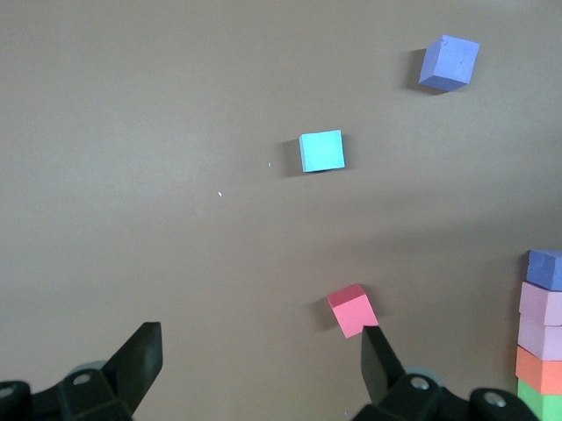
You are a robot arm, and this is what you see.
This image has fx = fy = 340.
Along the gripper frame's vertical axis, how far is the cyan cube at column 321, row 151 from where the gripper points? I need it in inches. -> Go 5.0 in up.
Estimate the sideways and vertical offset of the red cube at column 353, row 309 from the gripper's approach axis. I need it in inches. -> Shift 5.0 in right and 5.2 in down.
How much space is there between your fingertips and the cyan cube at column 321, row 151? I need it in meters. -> It's 0.411 m.
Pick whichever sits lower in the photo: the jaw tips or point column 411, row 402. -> In the photo, point column 411, row 402 appears lower than the jaw tips.
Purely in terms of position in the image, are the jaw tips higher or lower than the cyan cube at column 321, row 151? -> The jaw tips are lower in the image.
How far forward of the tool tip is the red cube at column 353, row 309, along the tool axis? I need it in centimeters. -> 39.3 cm in the pointing direction.
